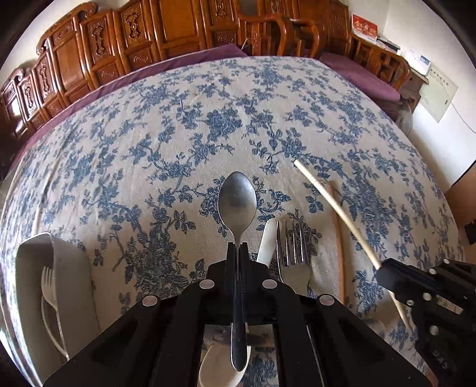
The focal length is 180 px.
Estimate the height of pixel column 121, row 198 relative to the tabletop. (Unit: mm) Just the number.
0
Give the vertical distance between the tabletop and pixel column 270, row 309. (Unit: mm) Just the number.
69
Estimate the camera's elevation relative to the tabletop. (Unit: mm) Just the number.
152
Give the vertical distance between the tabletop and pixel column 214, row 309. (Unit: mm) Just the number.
68
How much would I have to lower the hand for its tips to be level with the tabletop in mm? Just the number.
20
